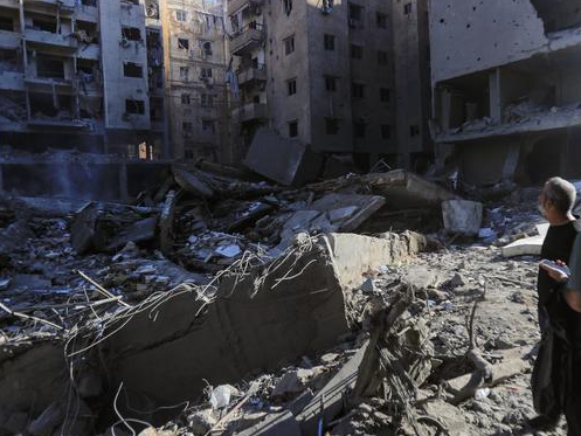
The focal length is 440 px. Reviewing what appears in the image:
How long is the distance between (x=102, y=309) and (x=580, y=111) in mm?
15320

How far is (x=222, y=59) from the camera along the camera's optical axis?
1691 inches

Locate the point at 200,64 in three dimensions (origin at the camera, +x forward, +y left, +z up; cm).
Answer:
(4156, 812, 1393)

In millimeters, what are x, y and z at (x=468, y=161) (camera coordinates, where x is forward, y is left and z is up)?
(19297, -7908, 2489)

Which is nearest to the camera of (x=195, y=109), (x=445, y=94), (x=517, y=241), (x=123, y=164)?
(x=517, y=241)

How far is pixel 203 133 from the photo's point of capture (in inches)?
1561

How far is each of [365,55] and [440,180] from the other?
15049mm

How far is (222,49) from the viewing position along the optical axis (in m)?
42.9

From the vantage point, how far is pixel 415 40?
90.9ft

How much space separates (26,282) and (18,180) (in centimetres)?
1775

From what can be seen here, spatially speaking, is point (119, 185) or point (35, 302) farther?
point (119, 185)

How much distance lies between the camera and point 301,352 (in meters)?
4.56

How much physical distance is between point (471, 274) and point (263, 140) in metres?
12.2

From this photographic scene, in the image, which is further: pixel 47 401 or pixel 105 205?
pixel 105 205

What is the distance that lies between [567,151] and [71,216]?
1928 cm

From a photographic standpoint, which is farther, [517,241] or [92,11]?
[92,11]

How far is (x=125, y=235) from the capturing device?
512 inches

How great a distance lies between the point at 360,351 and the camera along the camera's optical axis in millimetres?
3664

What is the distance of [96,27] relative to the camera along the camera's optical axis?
29450 mm

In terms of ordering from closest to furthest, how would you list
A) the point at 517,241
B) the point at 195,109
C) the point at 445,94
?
the point at 517,241, the point at 445,94, the point at 195,109

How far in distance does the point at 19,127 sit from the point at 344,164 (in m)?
19.5

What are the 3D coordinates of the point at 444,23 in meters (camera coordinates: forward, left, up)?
(18.65, -6.56, 8.21)

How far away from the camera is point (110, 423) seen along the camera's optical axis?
454 centimetres
